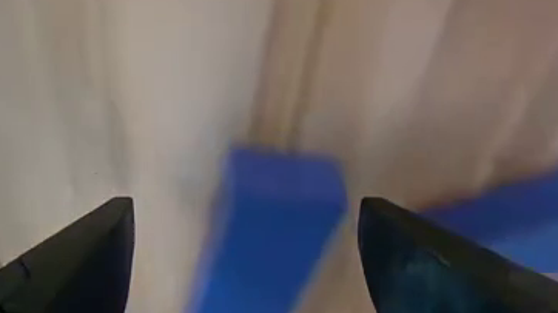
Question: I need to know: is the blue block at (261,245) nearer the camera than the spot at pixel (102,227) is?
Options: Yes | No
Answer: No

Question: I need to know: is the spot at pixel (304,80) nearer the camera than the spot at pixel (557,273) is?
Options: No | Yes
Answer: Yes

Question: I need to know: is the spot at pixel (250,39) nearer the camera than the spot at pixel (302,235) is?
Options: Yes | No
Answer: Yes

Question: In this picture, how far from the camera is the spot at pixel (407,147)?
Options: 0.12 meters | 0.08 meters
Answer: 0.12 meters

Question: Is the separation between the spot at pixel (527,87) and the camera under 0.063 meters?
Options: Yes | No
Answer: No

